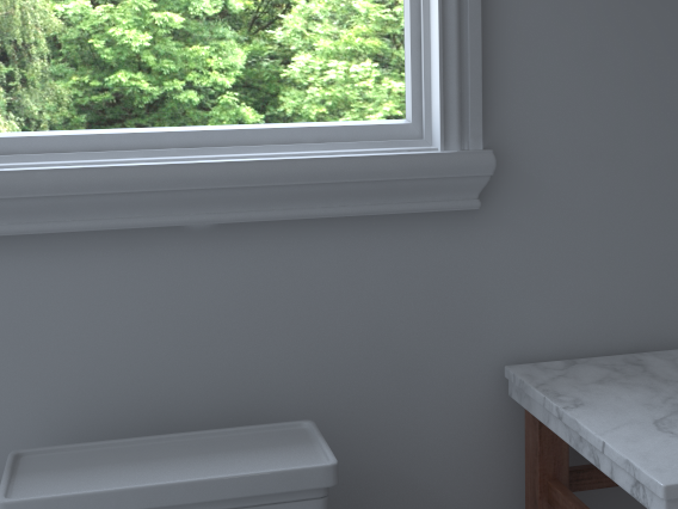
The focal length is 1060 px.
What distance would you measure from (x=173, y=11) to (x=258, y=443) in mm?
12725

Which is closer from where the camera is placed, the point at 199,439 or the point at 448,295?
the point at 199,439

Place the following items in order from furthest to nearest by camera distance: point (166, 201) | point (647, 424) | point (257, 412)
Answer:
point (257, 412), point (166, 201), point (647, 424)

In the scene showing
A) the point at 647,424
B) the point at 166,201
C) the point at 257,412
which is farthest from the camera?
the point at 257,412

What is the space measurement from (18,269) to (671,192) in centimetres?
108

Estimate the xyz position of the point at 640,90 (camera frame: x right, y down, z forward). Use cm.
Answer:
(51, -28, 177)

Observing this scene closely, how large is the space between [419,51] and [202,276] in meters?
0.50

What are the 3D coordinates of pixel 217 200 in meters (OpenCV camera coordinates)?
(-0.18, -0.08, 1.62)

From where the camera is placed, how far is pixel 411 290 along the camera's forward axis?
1742 millimetres

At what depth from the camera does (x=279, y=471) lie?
1454 mm

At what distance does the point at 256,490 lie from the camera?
4.76 ft

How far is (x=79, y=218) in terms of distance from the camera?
1588 millimetres

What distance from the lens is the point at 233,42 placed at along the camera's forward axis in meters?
13.8

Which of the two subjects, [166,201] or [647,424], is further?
[166,201]

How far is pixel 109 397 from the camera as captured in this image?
5.48ft

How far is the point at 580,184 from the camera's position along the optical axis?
177 cm

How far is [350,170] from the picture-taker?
1.64m

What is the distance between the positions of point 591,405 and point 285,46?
12650mm

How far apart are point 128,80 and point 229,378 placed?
40.7 ft

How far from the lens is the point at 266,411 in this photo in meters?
1.73

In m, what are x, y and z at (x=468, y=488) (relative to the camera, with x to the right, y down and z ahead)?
(0.22, 0.40, 1.82)

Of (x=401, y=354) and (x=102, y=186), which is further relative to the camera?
(x=401, y=354)

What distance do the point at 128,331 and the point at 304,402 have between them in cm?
31
